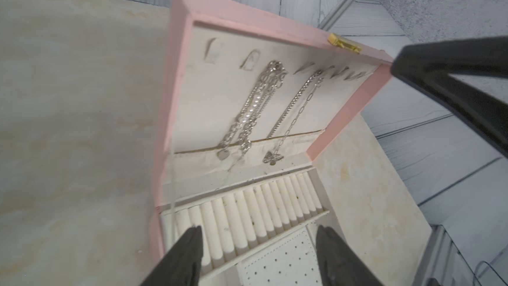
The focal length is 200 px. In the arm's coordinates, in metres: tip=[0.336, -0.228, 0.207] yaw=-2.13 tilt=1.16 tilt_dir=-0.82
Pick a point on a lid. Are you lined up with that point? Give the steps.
Lid: at (179, 55)
Spot straight below the gripper: (169, 253)
Offset right in the picture ≈ -0.054 m (measured in the arm's xy plane; from this camera angle, the point appears right of the landing spot)
Offset up in the picture ≈ 0.057 m
Picture right, in the arm's axes = (cos(yaw), sin(yaw)) = (cos(-2.13), sin(-2.13)) = (-0.531, -0.848)
Picture up, in the arm's axes = (-sin(yaw), cos(yaw)) = (0.848, -0.531)
Move = offset right * picture right + offset up * picture up = -0.054 * (-0.531, -0.848) + 0.057 * (0.848, -0.531) = (0.077, 0.016) m
Target = tip + move = (0.336, -0.228) + (0.077, 0.016) = (0.413, -0.212) m
Distance to move = sqrt(0.077^2 + 0.016^2) = 0.079 m
Lined up (within 0.02 m)? 0.079 >= 0.02, so no
